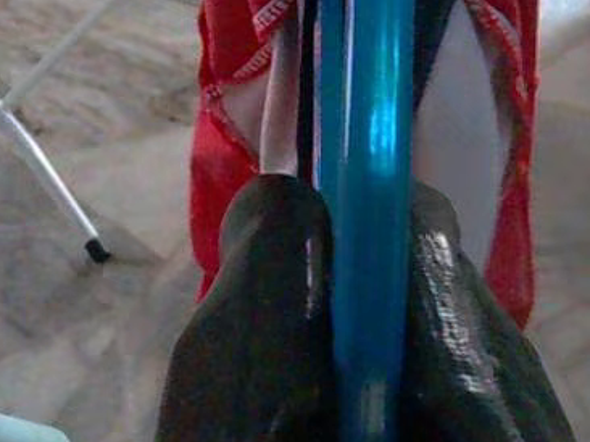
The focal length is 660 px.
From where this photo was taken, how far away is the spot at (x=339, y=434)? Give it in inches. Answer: about 2.5 inches
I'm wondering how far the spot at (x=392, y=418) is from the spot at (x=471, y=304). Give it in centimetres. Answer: about 1.4 centimetres
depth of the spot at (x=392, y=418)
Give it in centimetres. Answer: about 6.3 centimetres
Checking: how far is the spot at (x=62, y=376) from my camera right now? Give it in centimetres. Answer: about 82.0 centimetres
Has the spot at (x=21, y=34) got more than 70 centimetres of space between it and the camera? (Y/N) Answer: Y
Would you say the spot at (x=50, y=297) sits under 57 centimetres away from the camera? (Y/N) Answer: N
